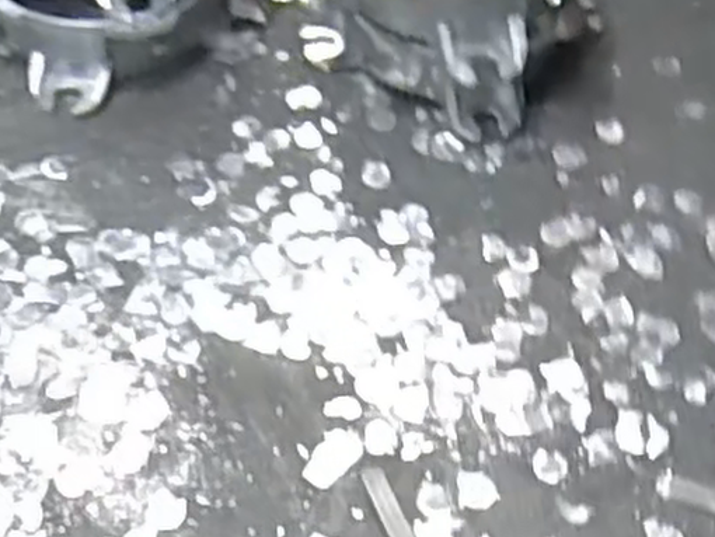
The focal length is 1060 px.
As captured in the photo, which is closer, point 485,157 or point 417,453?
point 417,453

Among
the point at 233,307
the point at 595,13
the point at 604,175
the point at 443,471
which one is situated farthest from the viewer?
the point at 595,13

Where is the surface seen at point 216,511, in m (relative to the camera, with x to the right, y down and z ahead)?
(-0.058, 0.101, 0.434)

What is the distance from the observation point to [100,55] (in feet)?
1.953

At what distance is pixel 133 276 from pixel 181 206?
0.049 metres

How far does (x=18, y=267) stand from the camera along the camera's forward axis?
516mm

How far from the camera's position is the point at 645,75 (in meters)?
0.608

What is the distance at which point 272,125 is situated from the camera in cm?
58.1

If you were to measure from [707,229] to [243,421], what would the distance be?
0.835ft

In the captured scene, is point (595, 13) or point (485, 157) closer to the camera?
point (485, 157)

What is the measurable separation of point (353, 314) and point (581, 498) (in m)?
0.135

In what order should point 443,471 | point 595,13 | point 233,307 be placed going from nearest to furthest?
1. point 443,471
2. point 233,307
3. point 595,13

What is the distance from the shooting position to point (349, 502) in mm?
436

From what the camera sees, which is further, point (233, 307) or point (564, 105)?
point (564, 105)

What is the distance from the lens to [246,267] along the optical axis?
51.4 cm

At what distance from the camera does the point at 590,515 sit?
43.3cm

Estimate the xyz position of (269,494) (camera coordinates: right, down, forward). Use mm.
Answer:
(-37, 95, 438)

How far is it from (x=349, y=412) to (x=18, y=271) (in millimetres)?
178

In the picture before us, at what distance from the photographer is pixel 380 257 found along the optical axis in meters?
0.518

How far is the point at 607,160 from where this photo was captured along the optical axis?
565 mm

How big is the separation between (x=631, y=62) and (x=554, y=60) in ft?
0.152

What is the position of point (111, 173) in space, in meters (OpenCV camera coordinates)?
(-0.126, -0.048, 0.554)

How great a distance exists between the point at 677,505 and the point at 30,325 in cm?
30.1
